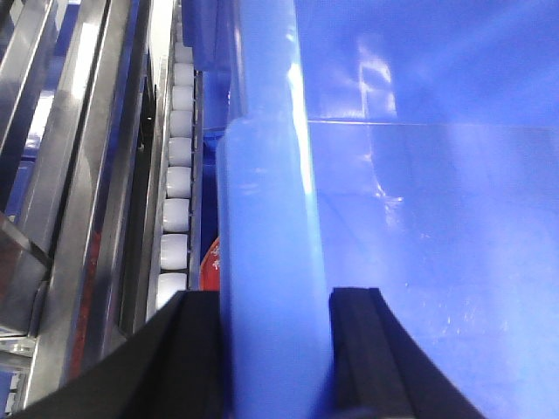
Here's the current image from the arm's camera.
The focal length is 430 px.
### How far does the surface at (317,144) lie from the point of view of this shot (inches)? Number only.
12.4

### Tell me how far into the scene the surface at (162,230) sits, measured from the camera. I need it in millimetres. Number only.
365

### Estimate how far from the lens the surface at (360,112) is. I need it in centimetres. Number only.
31.1

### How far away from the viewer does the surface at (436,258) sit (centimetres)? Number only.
29.1

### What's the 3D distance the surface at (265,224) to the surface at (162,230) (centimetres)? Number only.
28.9

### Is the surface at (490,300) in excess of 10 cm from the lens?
Yes

